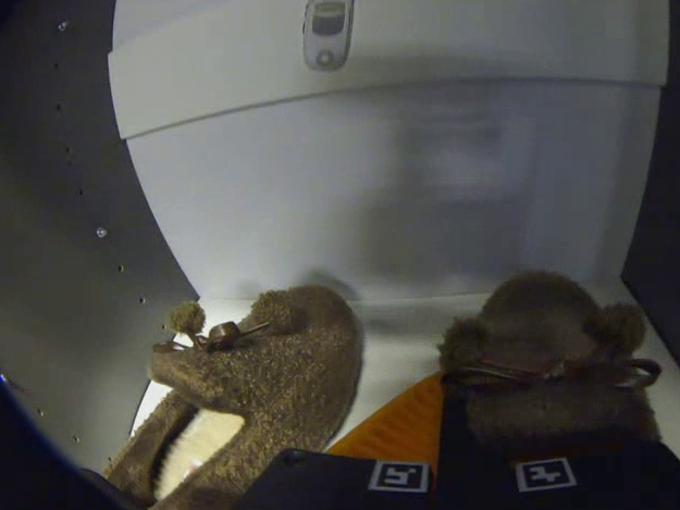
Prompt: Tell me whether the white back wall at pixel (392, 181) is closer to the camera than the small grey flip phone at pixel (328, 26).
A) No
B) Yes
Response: A) No

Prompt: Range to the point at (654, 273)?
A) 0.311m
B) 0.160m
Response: B) 0.160m

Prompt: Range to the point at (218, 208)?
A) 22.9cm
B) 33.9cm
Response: A) 22.9cm

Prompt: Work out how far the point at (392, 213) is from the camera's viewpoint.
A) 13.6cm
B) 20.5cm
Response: B) 20.5cm

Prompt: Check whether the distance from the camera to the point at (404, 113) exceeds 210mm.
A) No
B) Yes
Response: A) No

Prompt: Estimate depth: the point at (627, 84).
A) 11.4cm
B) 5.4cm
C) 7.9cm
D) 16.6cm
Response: A) 11.4cm

